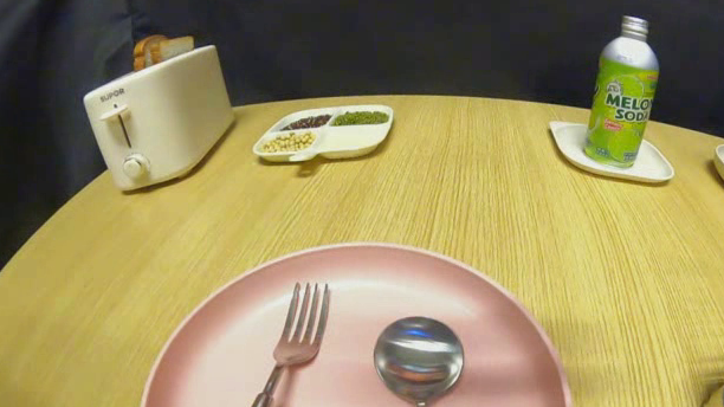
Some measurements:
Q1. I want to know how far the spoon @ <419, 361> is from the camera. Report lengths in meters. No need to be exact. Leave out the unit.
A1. 0.16

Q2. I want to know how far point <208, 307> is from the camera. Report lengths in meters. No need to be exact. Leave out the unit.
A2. 0.21

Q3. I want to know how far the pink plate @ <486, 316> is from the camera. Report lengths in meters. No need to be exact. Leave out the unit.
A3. 0.19

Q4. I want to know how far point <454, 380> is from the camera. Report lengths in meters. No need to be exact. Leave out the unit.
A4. 0.16

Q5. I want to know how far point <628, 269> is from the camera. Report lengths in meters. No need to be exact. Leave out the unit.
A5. 0.23

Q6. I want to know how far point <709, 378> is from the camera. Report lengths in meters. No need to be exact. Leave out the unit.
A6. 0.13

